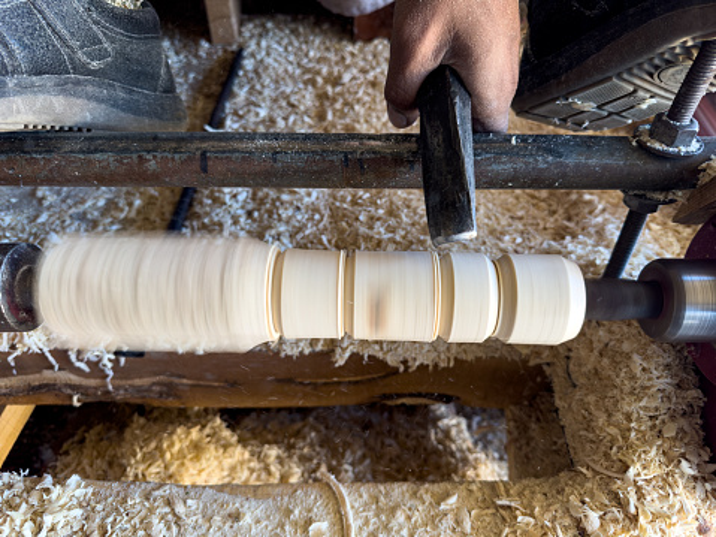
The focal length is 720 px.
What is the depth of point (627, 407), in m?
0.600
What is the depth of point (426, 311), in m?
0.498
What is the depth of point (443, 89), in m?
0.510
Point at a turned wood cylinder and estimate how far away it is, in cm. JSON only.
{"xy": [296, 293], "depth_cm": 49.2}
